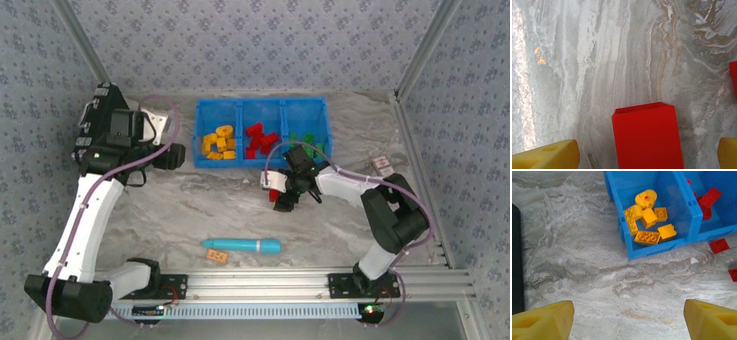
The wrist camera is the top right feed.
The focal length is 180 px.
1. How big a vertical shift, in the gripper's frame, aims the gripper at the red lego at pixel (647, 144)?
Up 0.5 centimetres.
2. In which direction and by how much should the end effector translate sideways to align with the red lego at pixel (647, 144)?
Left 0.1 centimetres.
